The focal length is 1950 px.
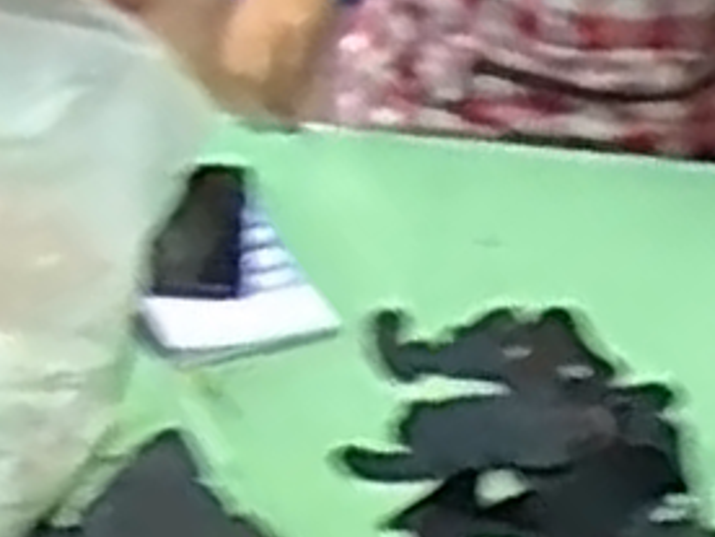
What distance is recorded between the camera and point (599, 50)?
146.9cm

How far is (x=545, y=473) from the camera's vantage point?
47.51 inches

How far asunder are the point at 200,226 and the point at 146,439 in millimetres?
248

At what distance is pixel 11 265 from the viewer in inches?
46.55

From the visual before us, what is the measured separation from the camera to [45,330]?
118.4cm

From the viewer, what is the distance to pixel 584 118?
57.99 inches

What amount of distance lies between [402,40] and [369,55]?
2.9cm

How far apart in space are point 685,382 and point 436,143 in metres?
0.303

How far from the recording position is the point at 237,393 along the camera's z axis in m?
1.226

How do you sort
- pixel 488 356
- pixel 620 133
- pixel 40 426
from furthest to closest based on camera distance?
1. pixel 620 133
2. pixel 488 356
3. pixel 40 426

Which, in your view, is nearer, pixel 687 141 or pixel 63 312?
pixel 63 312

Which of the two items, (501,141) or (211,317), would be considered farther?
(501,141)

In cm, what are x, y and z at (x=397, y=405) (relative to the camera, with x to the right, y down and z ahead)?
(2.5, 8.7, 123.1)

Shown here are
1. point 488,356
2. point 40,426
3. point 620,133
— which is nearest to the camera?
point 40,426

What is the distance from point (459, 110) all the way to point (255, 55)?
17.2cm

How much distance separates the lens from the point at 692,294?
1.331 m

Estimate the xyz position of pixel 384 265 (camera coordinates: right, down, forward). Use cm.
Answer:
(1.8, -0.2, 132.3)

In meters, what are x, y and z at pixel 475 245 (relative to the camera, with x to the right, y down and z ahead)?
(0.081, -0.016, 1.352)

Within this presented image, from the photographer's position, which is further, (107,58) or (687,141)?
(687,141)

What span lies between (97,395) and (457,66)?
0.454m

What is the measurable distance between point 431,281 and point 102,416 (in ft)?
0.874

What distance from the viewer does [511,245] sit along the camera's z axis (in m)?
1.361

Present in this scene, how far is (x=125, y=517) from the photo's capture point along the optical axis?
3.614ft
